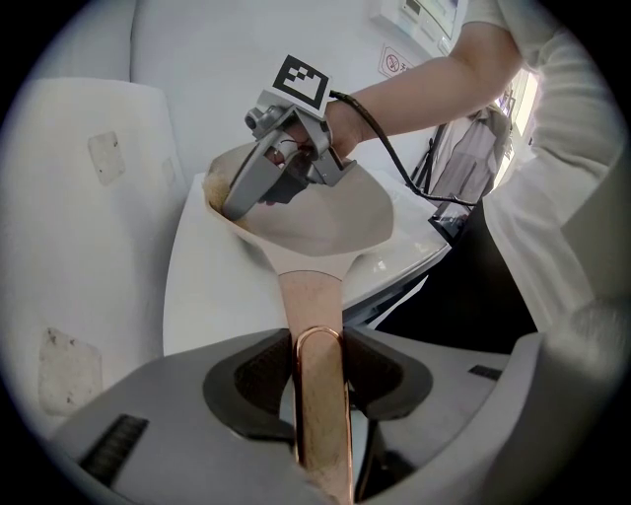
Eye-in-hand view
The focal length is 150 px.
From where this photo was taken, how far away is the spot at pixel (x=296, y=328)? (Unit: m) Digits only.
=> 0.092
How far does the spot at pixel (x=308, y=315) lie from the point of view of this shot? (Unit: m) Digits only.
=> 0.097
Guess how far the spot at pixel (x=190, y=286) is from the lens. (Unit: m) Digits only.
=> 0.132
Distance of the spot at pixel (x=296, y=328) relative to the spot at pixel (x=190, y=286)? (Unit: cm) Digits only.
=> 13.2
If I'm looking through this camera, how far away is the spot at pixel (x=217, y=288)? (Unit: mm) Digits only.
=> 140
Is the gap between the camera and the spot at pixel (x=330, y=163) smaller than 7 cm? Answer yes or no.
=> No
